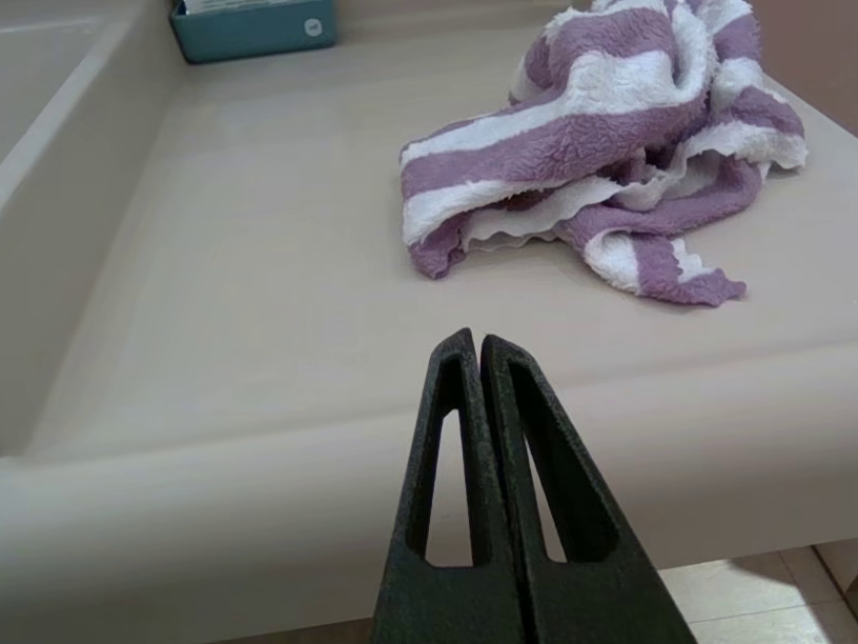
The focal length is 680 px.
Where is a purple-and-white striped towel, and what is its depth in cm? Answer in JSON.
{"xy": [639, 135], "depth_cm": 26.3}
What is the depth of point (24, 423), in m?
0.233
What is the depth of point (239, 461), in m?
0.215
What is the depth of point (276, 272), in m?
0.286
